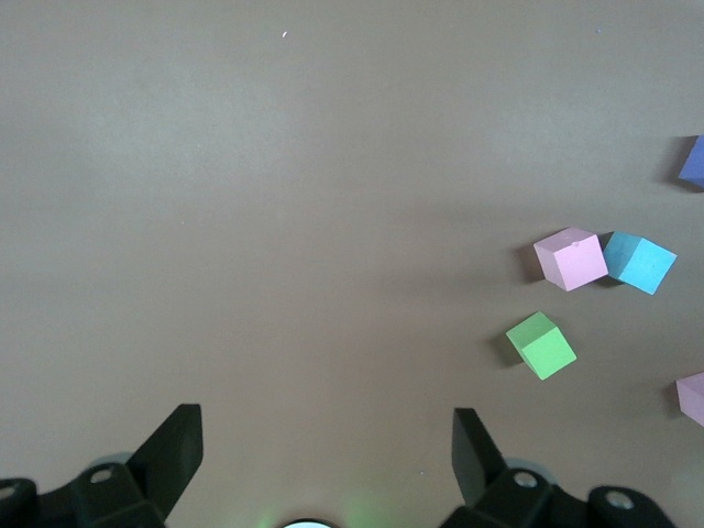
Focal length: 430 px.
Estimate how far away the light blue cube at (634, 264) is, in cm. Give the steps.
Physical size ≈ 6.0 cm
Edges: (626, 281), (646, 240)
Size in pixels = √((646 − 626)² + (281 − 240)²) = 46 px
Depth = focal length × physical size / size in pixels = 430 × 6.0 / 46 = 56.1 cm
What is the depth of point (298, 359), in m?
0.646
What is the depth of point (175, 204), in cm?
58.5
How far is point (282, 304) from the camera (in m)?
0.625
